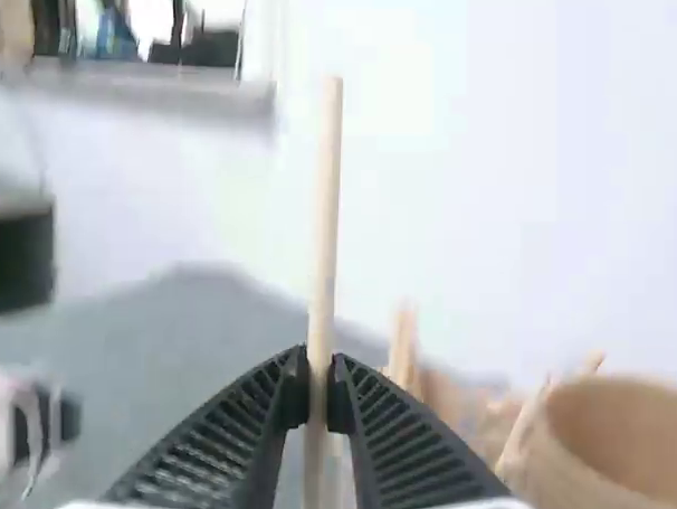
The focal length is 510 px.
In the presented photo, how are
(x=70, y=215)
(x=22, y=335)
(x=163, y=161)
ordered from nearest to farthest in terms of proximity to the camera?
1. (x=22, y=335)
2. (x=163, y=161)
3. (x=70, y=215)

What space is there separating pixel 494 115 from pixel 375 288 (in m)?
0.213

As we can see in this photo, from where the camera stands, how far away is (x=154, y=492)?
7.7 centimetres

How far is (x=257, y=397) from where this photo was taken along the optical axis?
10.5 cm

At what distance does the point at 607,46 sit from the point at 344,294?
1.116 feet

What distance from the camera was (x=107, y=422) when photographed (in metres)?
0.417

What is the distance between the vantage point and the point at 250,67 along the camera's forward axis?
58.3 cm

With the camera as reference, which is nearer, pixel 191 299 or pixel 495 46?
pixel 495 46

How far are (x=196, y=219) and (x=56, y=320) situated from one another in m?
0.224

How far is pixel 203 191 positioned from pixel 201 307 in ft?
0.572

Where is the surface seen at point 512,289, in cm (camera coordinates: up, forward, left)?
(-3.1, 45.6, -15.6)

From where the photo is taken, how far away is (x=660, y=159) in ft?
1.210

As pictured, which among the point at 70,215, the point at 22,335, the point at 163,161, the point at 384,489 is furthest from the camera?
the point at 70,215

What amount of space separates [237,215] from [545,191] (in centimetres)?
38.5

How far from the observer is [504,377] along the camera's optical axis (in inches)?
18.55

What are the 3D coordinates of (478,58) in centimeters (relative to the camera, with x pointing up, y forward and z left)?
(16.5, 43.1, -11.8)

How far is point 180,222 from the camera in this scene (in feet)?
2.435

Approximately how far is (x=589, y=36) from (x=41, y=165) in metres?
0.984

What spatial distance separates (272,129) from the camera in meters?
0.589

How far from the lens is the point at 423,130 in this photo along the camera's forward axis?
475mm

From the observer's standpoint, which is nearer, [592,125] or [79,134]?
[592,125]

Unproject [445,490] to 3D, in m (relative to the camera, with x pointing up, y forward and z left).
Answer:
(-0.038, 0.081, -0.017)

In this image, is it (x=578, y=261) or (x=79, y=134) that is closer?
(x=578, y=261)
